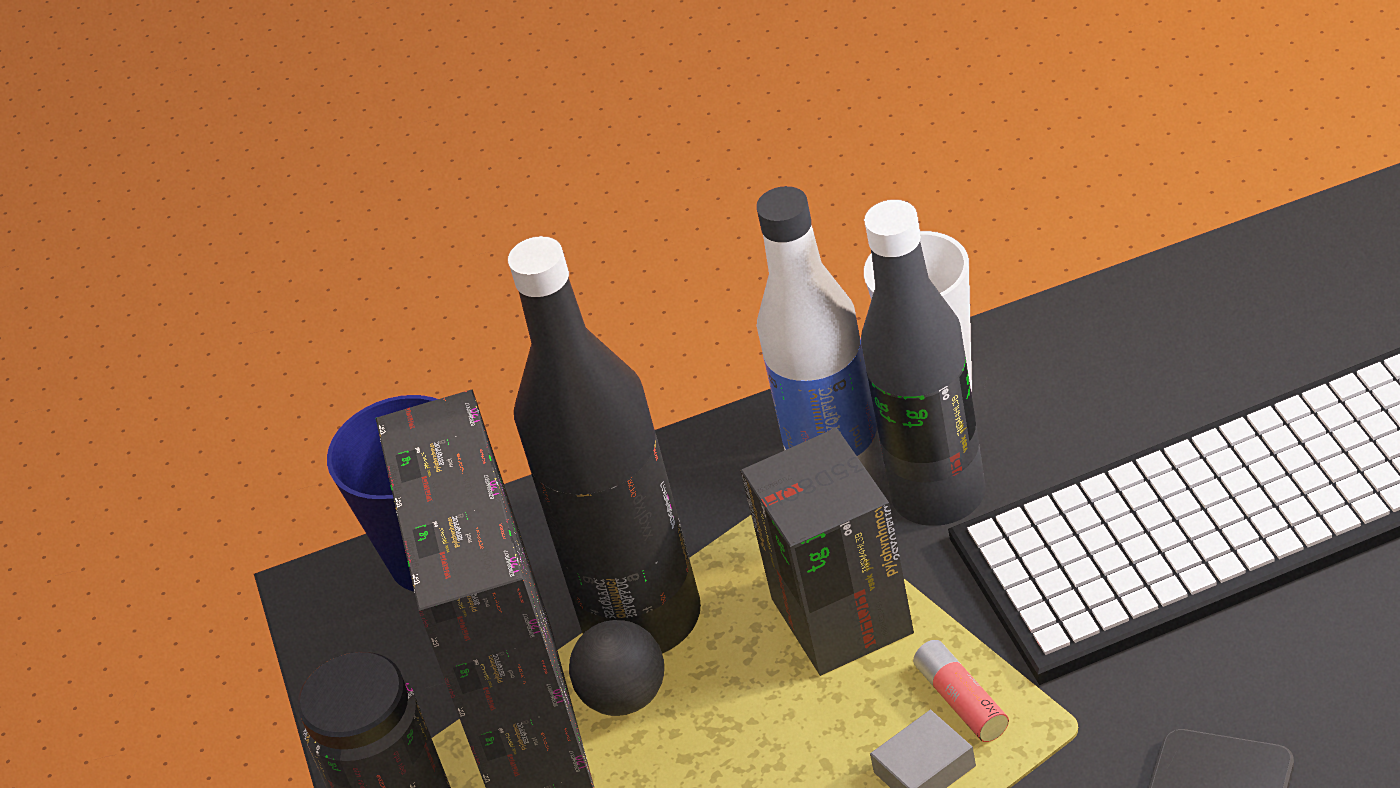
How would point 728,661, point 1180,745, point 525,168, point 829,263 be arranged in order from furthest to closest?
point 525,168
point 829,263
point 728,661
point 1180,745

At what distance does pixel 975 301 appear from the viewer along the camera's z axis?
278.4 centimetres

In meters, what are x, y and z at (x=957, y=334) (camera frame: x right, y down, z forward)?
(0.152, -0.035, 1.676)

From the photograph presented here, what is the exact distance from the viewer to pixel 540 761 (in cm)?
159.9

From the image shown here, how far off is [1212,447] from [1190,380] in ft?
0.26

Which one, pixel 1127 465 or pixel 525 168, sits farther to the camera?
pixel 525 168

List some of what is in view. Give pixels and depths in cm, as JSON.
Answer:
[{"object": "battery", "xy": [961, 691], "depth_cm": 163.8}, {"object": "bottle", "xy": [918, 378], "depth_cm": 167.2}]

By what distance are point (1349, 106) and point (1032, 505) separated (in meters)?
1.29

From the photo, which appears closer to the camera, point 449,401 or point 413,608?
point 449,401

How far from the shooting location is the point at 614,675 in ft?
5.44

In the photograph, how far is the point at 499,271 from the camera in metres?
2.94

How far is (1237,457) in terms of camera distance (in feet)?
5.71

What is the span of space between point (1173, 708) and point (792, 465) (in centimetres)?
26.0

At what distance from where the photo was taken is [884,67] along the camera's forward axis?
3.07m

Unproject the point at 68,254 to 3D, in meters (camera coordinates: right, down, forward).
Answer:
(-0.687, -0.152, 3.087)

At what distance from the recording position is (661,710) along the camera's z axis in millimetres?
1694

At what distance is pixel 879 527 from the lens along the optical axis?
5.345ft

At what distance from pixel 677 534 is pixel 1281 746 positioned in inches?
14.62
